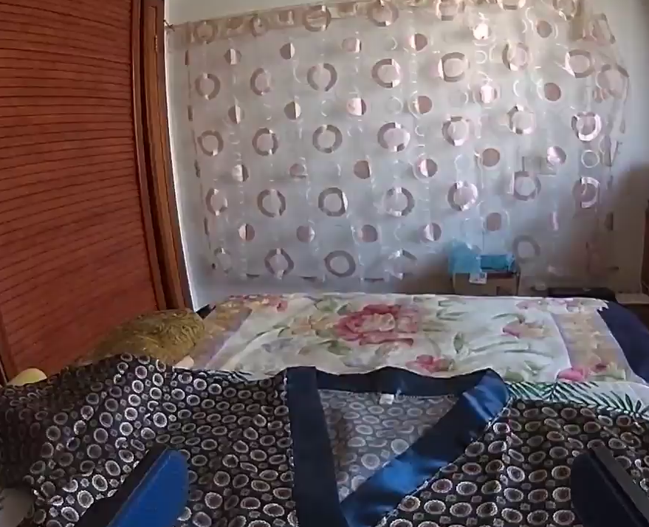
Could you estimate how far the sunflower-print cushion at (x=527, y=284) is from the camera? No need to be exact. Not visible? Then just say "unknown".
unknown
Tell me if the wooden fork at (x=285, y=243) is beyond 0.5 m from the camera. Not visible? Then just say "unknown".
unknown
